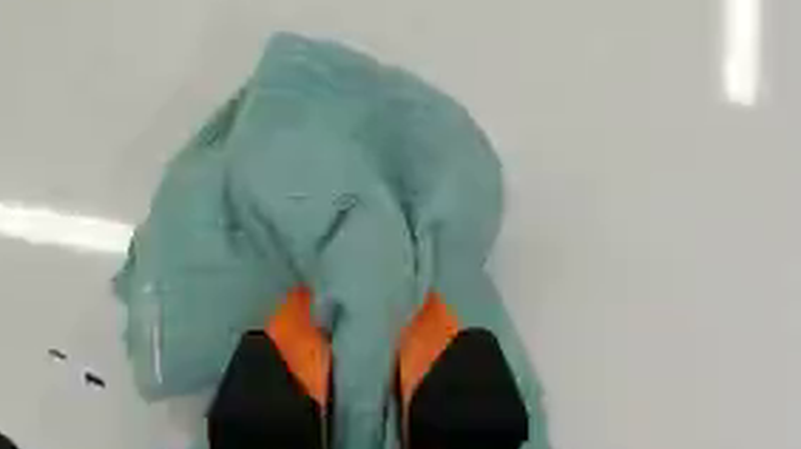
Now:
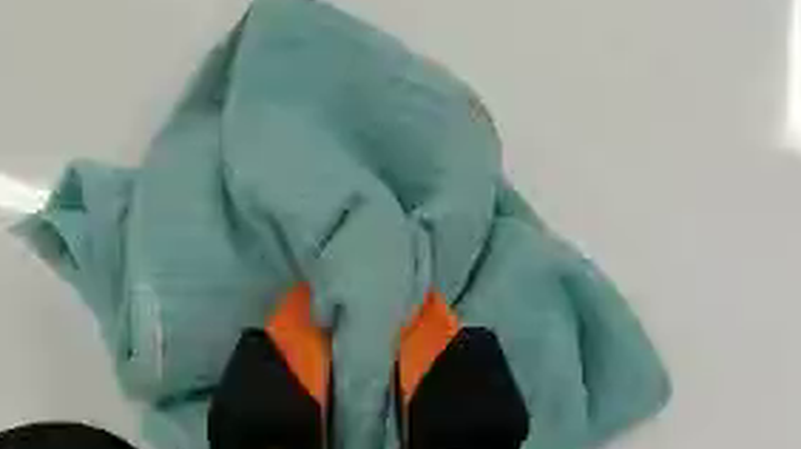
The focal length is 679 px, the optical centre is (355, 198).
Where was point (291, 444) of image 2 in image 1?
on the gripper
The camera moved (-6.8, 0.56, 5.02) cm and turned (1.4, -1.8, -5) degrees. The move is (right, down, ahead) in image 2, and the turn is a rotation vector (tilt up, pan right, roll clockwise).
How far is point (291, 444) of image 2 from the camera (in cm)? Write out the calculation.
In image 1: it moves with the camera, so can't triangulate
Estimated depth ~ 12.3 cm
